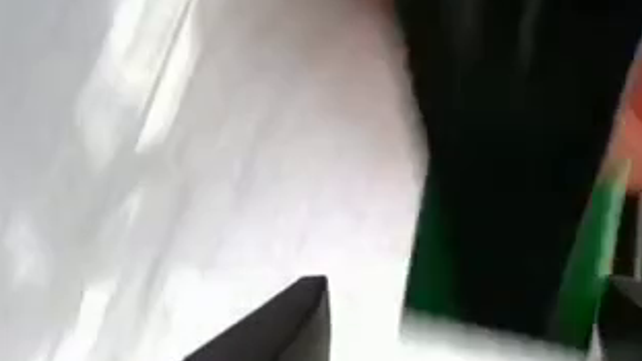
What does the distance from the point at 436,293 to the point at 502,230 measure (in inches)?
0.56

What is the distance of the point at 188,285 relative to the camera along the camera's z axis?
0.846 feet

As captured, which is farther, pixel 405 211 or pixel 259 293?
pixel 405 211

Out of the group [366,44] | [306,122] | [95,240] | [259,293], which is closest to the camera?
[95,240]

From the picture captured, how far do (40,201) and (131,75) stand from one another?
59 mm

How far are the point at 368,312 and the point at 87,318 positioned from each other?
0.122 meters

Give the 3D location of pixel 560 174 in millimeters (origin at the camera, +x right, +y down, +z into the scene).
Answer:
(33, -1, 90)

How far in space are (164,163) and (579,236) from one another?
0.196 meters

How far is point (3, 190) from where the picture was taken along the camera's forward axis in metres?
0.228

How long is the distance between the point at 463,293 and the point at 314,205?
7.99 inches

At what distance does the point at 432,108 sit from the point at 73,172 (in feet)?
0.592

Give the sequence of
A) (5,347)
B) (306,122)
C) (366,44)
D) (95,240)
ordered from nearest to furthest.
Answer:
(5,347) → (95,240) → (306,122) → (366,44)

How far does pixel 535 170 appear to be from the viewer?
0.298ft

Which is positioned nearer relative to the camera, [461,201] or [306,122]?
[461,201]

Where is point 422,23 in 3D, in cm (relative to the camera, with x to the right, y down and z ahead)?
(1.4, -2.1, 9.0)

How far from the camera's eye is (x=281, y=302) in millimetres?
97

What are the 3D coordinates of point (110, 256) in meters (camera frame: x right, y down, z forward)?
(-0.073, 0.027, 0.243)

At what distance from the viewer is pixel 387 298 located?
1.022 feet

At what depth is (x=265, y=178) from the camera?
0.944 ft

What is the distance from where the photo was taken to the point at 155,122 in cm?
26.4

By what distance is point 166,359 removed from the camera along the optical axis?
24.7cm

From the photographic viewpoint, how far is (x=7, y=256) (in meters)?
0.225

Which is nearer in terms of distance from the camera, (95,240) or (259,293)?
(95,240)
